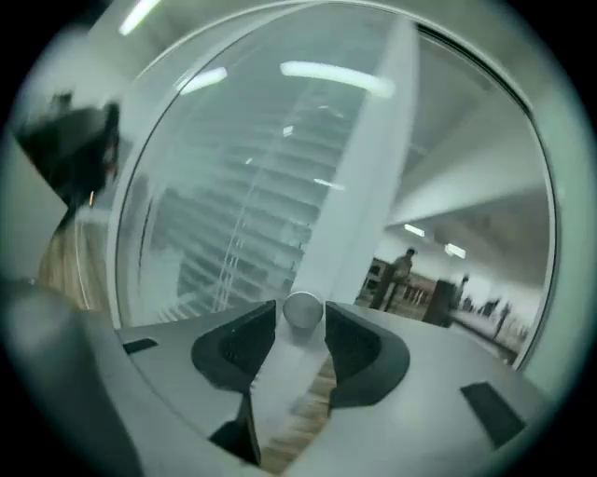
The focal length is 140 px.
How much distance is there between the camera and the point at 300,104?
151mm

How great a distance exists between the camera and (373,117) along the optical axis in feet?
0.38

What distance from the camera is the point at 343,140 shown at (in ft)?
0.45

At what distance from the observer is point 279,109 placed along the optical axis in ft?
0.51

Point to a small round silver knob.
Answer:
(302, 310)
